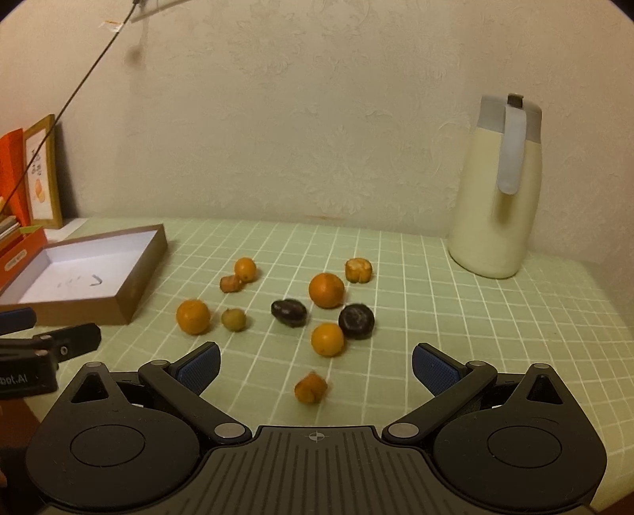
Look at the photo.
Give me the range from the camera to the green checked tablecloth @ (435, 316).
0.342 metres
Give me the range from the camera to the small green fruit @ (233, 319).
0.317 metres
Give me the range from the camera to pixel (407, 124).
0.440 metres
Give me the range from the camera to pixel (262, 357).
0.295 metres
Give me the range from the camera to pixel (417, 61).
0.375 metres
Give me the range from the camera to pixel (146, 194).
0.618 metres
